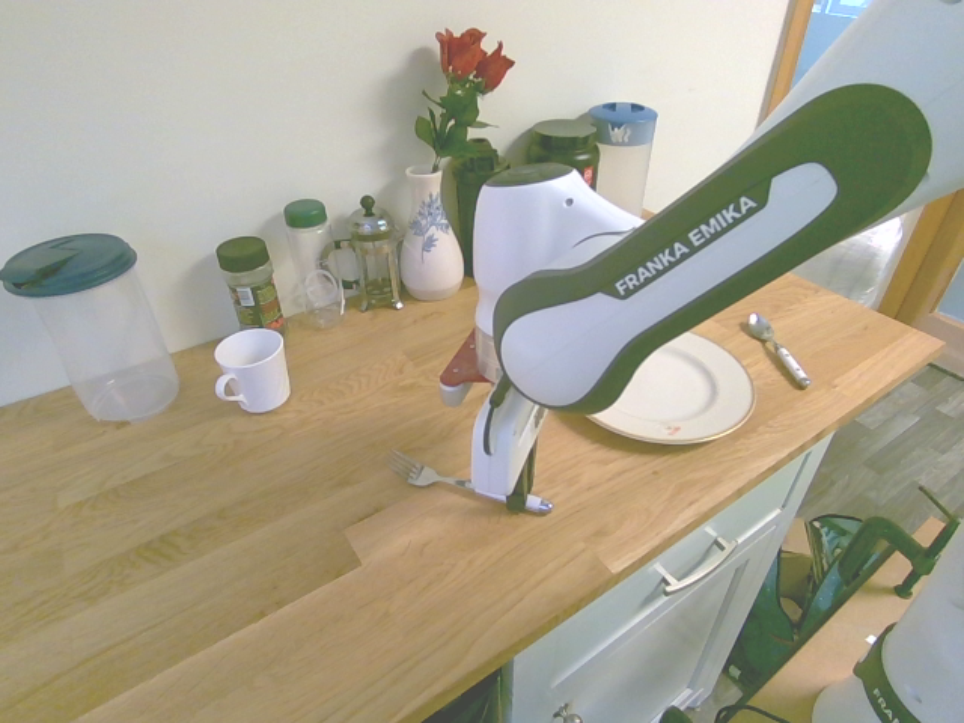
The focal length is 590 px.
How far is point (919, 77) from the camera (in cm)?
24.9
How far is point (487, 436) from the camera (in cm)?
46.7
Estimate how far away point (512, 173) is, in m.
0.45
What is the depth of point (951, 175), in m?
0.27
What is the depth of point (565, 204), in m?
0.43
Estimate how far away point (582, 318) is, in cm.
34.1
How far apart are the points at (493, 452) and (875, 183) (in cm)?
31.6
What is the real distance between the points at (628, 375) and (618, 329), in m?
0.03
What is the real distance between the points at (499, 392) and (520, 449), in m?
0.06
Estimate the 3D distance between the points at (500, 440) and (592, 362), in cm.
15.3
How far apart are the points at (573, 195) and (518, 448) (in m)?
0.21
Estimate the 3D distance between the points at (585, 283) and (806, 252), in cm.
11.1
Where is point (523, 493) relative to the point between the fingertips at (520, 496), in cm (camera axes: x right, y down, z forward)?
0.2, -0.8, -2.2
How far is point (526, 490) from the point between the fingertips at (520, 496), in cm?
3.0
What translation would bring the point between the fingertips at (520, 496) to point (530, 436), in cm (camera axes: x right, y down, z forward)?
0.4, -7.6, -9.2
